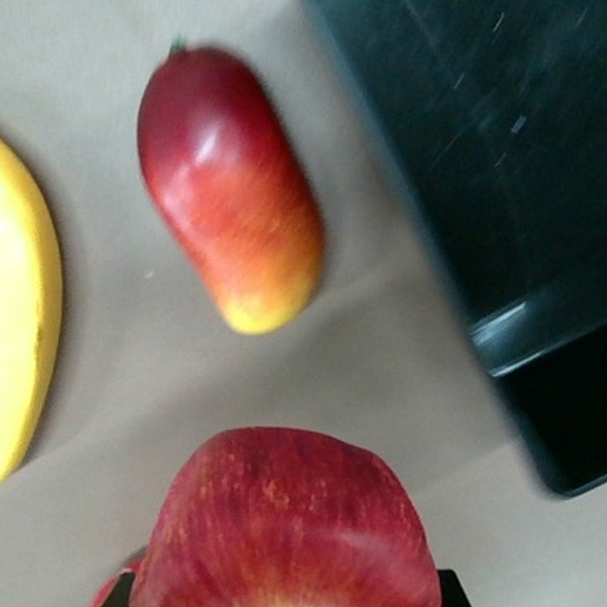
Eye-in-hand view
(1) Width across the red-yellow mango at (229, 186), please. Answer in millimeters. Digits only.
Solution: 59
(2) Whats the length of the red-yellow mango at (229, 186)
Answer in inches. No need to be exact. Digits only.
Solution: 5
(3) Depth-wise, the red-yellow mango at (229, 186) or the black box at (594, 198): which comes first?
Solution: red-yellow mango
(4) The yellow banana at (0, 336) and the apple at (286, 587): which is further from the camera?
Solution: yellow banana
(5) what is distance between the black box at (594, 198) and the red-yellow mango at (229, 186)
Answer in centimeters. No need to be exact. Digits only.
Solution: 19
